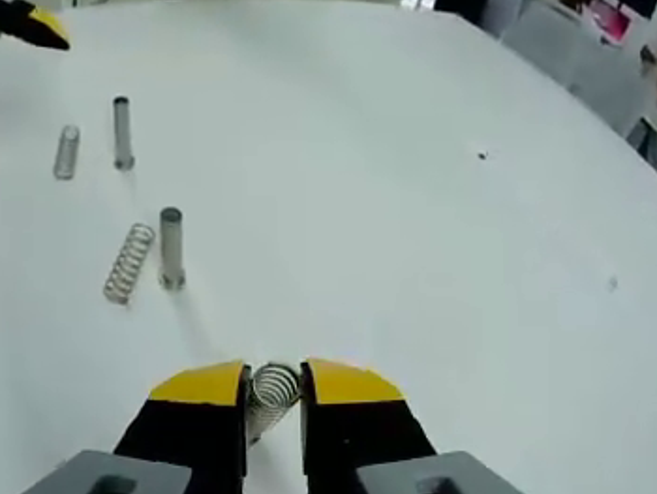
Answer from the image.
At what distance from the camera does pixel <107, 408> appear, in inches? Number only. 6.5
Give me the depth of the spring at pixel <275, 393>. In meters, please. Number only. 0.122
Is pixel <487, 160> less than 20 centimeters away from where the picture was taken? No.
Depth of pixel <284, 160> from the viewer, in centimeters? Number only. 32.6
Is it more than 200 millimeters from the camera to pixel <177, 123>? Yes.
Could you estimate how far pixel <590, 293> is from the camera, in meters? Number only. 0.333
